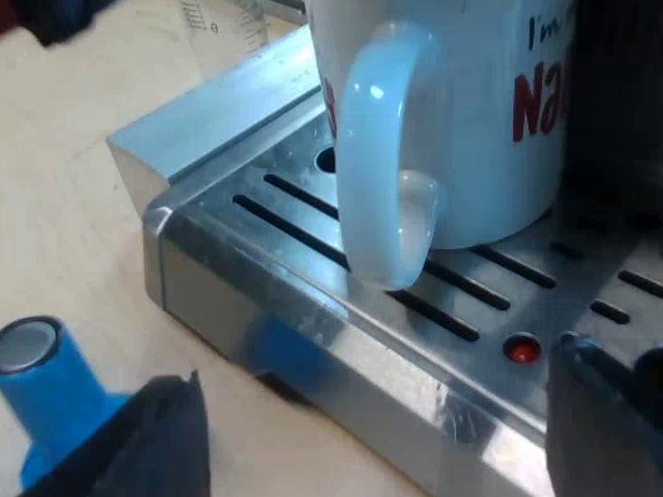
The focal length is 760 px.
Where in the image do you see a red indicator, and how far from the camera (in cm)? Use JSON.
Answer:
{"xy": [522, 350], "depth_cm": 21.7}

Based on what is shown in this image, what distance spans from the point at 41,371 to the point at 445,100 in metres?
0.14

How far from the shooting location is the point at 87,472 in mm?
86

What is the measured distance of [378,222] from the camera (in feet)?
0.62

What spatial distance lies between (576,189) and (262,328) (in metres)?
0.12

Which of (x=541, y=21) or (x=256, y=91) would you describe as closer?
(x=541, y=21)

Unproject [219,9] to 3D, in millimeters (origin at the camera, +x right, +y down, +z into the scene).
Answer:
(-58, -126, 405)

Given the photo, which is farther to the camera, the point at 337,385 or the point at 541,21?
the point at 337,385

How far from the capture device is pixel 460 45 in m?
0.20

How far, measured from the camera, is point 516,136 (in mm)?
225

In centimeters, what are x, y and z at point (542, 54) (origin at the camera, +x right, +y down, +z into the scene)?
(5.9, -5.5, 21.2)

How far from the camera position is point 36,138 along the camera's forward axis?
1.499 feet

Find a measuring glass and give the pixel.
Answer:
[218, 5]

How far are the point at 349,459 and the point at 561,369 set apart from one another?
0.16 meters

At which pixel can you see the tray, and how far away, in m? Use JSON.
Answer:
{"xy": [268, 292], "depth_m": 0.254}

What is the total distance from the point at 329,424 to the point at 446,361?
2.91 inches

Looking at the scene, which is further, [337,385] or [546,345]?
[337,385]

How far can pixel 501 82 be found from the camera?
0.690 ft

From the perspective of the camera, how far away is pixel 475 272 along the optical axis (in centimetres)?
24.2

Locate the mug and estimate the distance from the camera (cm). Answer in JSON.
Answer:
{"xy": [480, 80], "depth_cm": 20.8}

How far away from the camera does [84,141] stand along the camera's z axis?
44.7 centimetres

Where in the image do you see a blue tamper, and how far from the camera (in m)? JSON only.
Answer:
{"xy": [44, 391], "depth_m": 0.229}

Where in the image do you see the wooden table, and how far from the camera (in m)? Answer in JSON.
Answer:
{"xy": [44, 217], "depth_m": 0.398}
